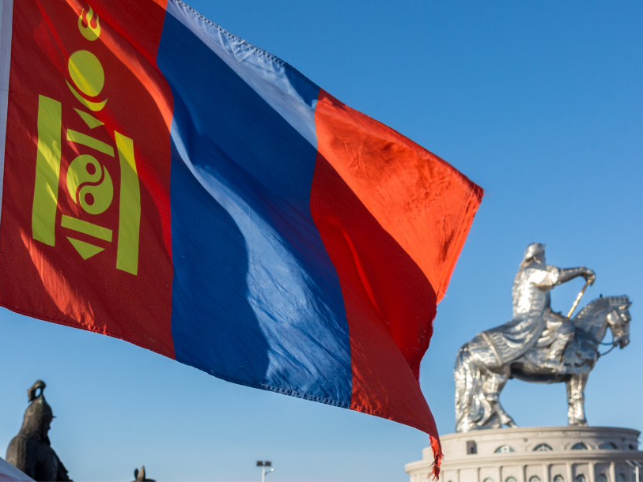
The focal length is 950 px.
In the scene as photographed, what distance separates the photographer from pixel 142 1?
599 centimetres

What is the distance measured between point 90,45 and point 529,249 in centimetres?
2200

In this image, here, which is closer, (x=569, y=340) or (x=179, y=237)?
(x=179, y=237)

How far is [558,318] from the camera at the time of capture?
26.3 m

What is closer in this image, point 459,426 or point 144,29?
point 144,29

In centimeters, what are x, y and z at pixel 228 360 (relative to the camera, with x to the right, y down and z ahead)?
(-54, 70, 560)

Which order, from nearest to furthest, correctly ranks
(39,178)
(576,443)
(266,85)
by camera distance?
1. (39,178)
2. (266,85)
3. (576,443)

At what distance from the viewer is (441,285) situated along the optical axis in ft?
22.5

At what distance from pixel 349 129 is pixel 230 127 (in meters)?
0.84

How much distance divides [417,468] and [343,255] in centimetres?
2173

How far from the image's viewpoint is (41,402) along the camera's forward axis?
404 inches

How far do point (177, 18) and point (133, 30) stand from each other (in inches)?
13.7

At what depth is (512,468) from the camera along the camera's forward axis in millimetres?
24571

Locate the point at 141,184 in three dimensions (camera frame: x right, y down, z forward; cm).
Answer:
(-107, -34, 573)

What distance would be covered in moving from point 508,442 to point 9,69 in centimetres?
2159

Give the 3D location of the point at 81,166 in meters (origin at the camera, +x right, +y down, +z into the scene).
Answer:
(-1.35, -0.42, 5.44)

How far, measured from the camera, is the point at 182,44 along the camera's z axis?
20.3ft

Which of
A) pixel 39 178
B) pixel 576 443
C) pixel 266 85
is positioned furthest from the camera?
pixel 576 443

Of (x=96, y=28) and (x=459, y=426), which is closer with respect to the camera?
(x=96, y=28)

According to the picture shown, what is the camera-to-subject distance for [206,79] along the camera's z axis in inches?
245

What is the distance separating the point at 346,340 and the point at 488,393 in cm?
2079

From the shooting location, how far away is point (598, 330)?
1036 inches

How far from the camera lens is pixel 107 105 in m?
5.71
